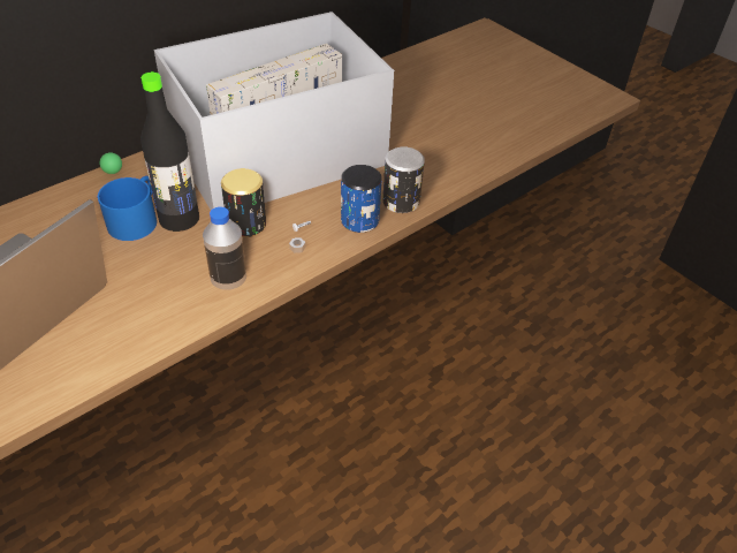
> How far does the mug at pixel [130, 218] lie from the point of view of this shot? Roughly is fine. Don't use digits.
one hundred thirty centimetres
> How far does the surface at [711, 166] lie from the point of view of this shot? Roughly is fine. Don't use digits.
two hundred twenty-one centimetres
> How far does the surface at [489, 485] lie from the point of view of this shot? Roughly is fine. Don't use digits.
one hundred ninety-one centimetres
